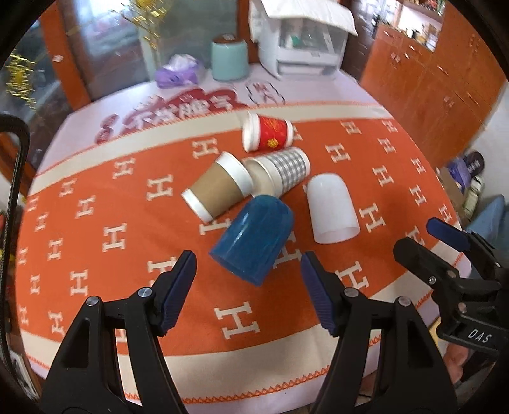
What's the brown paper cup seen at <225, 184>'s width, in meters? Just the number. 0.06
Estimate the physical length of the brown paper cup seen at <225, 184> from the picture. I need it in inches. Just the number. 3
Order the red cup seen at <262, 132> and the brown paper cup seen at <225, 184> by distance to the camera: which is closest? brown paper cup
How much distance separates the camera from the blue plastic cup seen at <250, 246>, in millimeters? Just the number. 217
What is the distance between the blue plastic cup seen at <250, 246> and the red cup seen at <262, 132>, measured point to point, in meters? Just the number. 0.19
